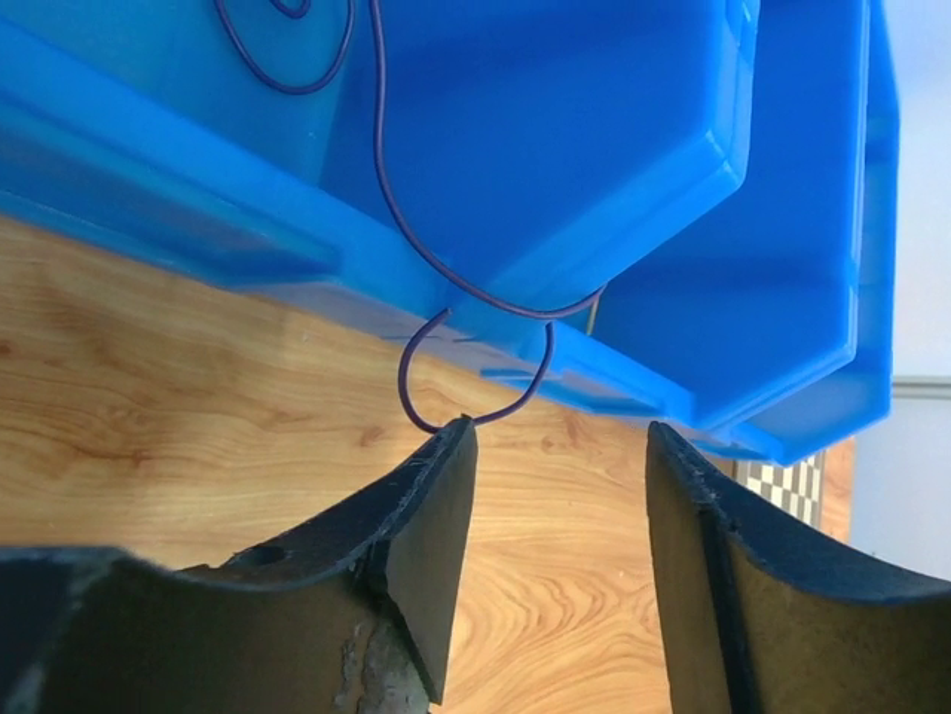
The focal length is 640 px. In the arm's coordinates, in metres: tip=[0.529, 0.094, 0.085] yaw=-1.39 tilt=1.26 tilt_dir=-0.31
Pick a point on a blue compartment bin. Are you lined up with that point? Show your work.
Blue compartment bin: pixel (107, 130)
Spot straight below the gripper: (356, 434)
Offset right in the image ≈ -0.091 m
Offset up in the image ≈ 0.040 m
Image right, in the arm's axes = (cos(yaw), sin(yaw)) = (cos(-1.39), sin(-1.39)) = (0.180, -0.984)
Image up, in the arm's axes = (-sin(yaw), cos(yaw)) = (0.984, 0.180)
Move = offset right * image right + offset up * image up = -0.091 * (0.180, -0.984) + 0.040 * (0.984, 0.180) = (0.023, 0.097) m
Goal = tip + move = (0.529, 0.094) + (0.023, 0.097) = (0.552, 0.191) m
Distance to move = sqrt(0.023^2 + 0.097^2) = 0.100 m
Lined up (within 0.02 m)? 0.100 >= 0.02, so no
